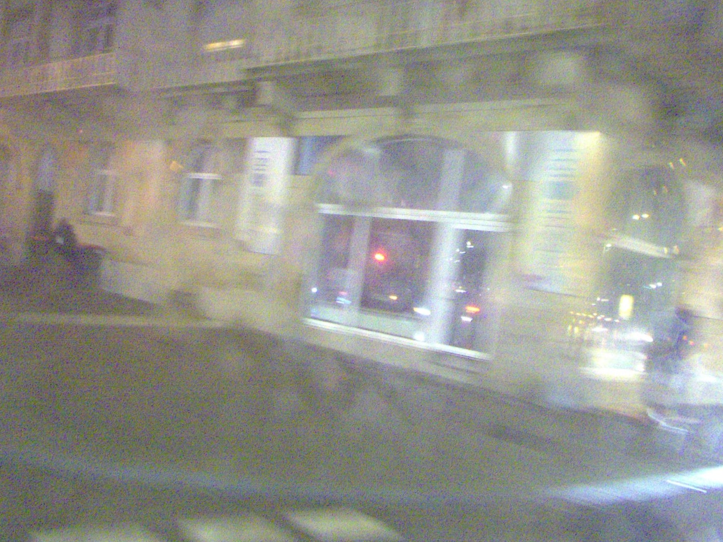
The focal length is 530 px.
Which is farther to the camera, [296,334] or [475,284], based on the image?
[475,284]

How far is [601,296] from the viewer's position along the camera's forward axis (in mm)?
7767

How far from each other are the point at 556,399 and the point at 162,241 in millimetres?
8957

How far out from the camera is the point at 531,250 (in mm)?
7528

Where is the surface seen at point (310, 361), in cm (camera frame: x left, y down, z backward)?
(75, 128, -774)

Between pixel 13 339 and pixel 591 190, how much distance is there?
795 centimetres

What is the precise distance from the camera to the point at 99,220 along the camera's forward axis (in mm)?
13401

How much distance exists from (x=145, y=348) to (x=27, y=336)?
1.51 meters

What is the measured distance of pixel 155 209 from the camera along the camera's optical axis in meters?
12.2

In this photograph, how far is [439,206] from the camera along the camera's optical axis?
863 centimetres

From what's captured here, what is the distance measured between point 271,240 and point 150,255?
3734mm

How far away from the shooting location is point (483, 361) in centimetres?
804

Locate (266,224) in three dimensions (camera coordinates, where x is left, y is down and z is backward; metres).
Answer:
(1.85, -0.87, -10.34)

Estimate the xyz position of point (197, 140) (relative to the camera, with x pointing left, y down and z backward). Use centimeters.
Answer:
(364, -279, -1182)

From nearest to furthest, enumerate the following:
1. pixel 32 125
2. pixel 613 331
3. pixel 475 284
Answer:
pixel 613 331 → pixel 475 284 → pixel 32 125

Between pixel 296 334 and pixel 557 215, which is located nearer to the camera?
pixel 557 215

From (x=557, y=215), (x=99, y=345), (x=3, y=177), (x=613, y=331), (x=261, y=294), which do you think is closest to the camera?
(x=99, y=345)

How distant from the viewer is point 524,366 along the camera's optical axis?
7.49m

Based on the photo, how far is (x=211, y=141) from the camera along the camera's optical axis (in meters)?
11.7

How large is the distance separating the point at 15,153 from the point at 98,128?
4178 mm

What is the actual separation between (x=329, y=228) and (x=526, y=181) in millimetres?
3953

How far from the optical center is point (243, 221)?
419 inches

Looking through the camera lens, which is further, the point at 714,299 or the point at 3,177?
the point at 3,177
